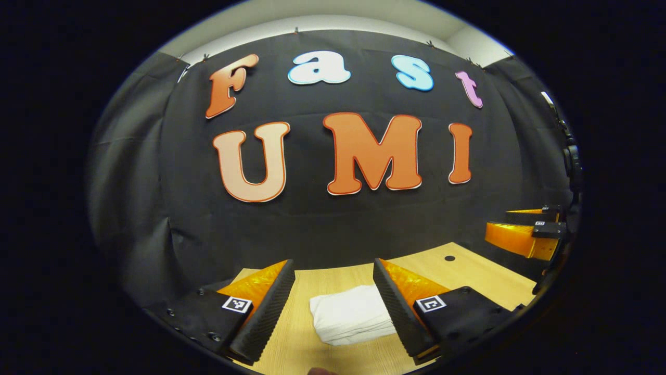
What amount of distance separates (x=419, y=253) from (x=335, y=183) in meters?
0.536

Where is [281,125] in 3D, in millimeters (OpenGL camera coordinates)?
(-161, 235, -472)

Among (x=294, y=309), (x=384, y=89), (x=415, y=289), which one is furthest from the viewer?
(x=384, y=89)

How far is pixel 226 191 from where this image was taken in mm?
499

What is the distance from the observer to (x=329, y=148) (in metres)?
0.504

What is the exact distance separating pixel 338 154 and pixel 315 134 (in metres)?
0.104

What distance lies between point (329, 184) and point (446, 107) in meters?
0.645

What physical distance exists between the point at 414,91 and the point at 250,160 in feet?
2.261

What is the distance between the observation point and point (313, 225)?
0.546m

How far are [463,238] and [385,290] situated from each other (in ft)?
2.902

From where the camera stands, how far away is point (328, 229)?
21.78 inches

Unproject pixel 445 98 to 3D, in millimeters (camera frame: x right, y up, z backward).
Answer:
(512, 473, -509)

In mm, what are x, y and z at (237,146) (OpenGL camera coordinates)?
(-318, 169, -470)

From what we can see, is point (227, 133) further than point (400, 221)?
No

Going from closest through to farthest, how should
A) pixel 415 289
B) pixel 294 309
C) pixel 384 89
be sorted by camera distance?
1. pixel 415 289
2. pixel 294 309
3. pixel 384 89

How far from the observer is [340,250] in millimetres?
572

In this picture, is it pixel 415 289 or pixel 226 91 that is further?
pixel 226 91

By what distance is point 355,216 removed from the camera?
1.813ft

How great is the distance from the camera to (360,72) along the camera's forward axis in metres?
0.463

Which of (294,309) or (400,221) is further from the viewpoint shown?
(400,221)

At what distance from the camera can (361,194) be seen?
540mm

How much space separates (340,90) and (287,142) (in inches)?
10.78

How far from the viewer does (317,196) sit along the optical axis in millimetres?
527
